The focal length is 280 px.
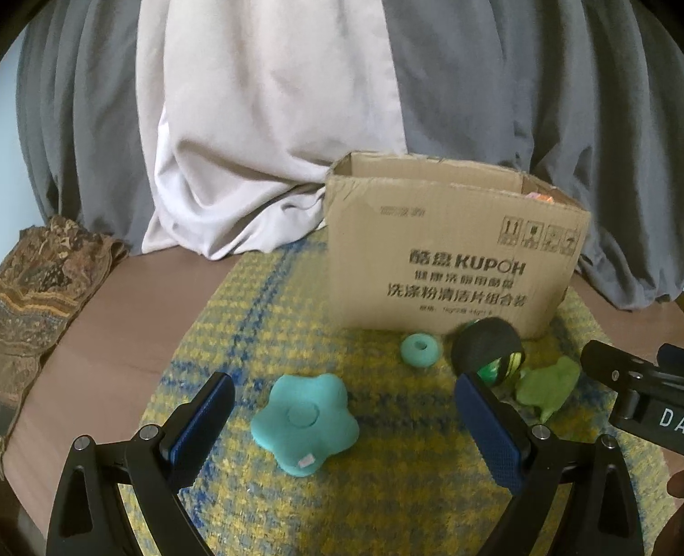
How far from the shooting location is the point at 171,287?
14.15 inches

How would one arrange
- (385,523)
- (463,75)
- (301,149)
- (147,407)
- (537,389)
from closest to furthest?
1. (385,523)
2. (537,389)
3. (147,407)
4. (463,75)
5. (301,149)

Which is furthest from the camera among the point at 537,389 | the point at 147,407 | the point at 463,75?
the point at 463,75

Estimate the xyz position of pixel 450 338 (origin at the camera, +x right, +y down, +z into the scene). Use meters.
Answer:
(0.107, 0.058, 0.255)

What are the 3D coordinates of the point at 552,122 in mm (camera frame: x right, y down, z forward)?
(325, -251, 289)

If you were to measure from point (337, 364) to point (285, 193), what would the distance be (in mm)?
319

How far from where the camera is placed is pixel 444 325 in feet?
0.816

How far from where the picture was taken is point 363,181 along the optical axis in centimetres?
18.9

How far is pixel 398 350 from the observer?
248 millimetres

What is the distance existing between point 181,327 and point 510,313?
1.161 ft

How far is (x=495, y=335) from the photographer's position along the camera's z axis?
186 millimetres

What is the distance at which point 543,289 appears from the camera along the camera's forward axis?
207 mm

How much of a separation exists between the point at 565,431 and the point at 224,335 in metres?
0.344

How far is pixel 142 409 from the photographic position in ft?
0.619

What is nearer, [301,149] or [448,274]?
[448,274]

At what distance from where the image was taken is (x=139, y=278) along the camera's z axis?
39.3 cm

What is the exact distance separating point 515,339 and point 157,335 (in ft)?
1.215

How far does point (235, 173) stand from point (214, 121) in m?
0.103

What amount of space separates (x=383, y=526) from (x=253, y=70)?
532 mm

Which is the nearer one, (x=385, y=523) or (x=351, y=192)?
(x=385, y=523)

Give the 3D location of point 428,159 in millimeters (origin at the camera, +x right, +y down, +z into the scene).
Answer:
(102, -142, 299)

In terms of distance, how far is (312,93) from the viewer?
0.338 m

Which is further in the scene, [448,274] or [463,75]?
[463,75]
